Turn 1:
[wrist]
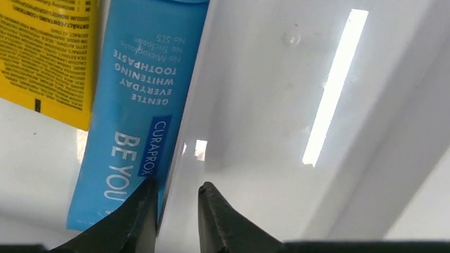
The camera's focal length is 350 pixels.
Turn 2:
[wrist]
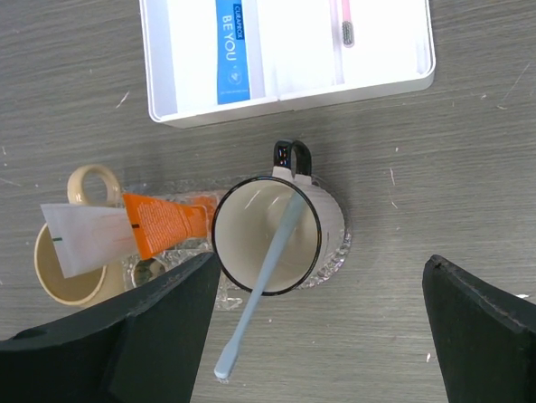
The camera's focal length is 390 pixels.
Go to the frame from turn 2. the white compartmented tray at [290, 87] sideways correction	Left by 0.03 meters
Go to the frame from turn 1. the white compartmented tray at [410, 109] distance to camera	0.13 meters
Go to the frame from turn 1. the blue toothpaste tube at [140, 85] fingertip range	0.05 meters
